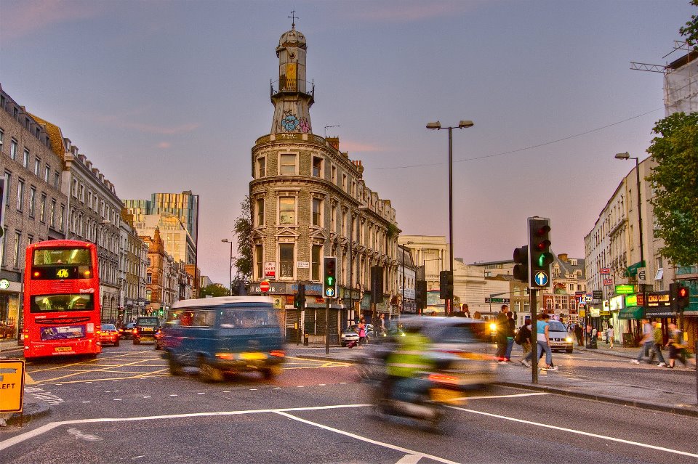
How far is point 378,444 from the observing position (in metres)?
8.16

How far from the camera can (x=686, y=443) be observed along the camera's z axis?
8.90 meters

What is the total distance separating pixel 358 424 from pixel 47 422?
451 centimetres

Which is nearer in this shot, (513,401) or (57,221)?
(513,401)

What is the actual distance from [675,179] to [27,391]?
949 inches

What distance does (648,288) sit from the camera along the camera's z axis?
49750mm

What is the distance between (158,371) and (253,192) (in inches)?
1306

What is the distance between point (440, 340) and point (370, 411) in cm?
187

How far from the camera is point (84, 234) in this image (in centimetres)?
6419

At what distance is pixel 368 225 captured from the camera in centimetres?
6581

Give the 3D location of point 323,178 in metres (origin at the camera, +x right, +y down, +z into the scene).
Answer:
(-1.90, -4.03, 51.94)

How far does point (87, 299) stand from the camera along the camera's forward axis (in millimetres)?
24953

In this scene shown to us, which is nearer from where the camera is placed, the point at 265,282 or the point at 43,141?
the point at 265,282

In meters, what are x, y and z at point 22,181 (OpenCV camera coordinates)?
(-22.79, -3.50, 47.72)

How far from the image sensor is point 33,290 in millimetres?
24109

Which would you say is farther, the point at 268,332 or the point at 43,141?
the point at 43,141

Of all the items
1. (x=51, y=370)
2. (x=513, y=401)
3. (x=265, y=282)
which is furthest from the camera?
(x=265, y=282)

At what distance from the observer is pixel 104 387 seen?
1486 cm

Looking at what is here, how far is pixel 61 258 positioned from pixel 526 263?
55.5 feet

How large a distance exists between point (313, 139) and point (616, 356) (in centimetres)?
2714

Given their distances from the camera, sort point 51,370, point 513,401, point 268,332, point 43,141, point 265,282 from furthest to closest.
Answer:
point 43,141, point 265,282, point 51,370, point 268,332, point 513,401

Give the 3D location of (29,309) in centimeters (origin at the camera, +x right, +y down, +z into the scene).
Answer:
(-1118, 272, 2394)

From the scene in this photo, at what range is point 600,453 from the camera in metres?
7.95
